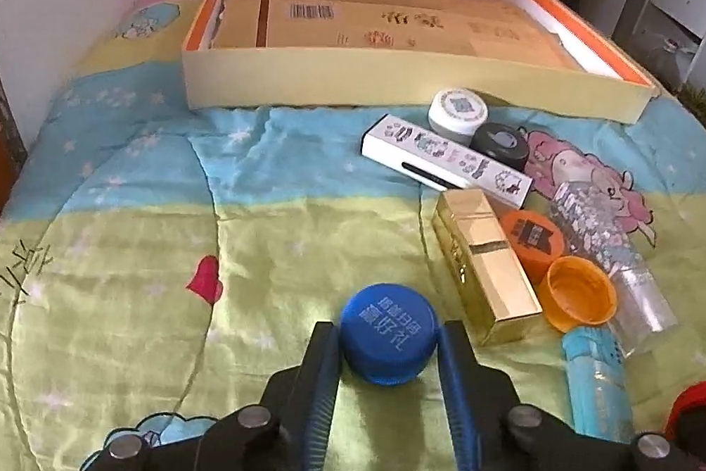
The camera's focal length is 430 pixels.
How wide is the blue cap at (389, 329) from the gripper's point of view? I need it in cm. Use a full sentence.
Side to side, the width of the blue cap at (389, 329) is about 2.8 cm.

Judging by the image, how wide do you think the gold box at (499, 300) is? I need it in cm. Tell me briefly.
The gold box at (499, 300) is approximately 2.4 cm in width.

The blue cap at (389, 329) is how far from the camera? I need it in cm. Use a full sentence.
The camera sees the blue cap at (389, 329) at a depth of 11.8 cm.

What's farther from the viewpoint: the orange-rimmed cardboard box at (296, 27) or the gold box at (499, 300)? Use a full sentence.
Of the orange-rimmed cardboard box at (296, 27) and the gold box at (499, 300), the one farther from the camera is the orange-rimmed cardboard box.

